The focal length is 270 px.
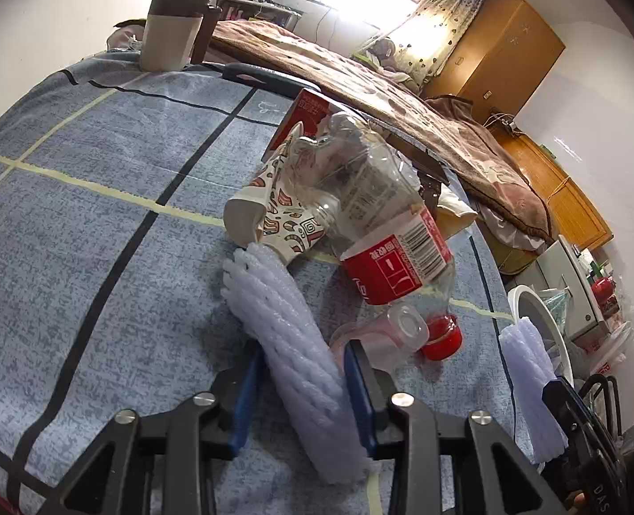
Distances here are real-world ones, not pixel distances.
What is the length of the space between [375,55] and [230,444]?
2847mm

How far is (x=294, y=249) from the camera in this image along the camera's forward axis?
14.3 centimetres

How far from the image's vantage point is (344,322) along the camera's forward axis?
156 millimetres

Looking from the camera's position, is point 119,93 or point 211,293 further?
point 119,93

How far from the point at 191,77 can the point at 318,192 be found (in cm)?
29.0

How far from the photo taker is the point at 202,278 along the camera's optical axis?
0.133 metres

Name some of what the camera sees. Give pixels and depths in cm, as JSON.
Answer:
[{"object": "bed", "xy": [395, 105], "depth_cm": 97.2}, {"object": "red-labelled bottle", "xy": [390, 256], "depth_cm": 13.2}, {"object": "blue checked worktop", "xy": [84, 220], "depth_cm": 11.7}]

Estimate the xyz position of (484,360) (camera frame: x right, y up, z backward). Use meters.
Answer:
(0.146, -0.085, -0.191)

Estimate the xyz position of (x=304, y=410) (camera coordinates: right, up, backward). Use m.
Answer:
(-0.004, -0.057, -0.091)

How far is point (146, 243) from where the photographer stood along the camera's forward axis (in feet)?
0.425

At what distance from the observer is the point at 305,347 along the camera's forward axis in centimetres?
10.2

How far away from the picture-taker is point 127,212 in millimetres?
135

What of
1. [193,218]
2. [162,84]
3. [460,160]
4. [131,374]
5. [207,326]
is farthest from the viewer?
[460,160]

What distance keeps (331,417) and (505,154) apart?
191.3cm

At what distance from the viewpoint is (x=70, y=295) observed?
0.302 ft

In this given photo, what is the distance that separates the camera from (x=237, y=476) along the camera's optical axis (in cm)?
7.9

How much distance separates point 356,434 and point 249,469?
4.6 centimetres

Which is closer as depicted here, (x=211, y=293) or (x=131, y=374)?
(x=131, y=374)
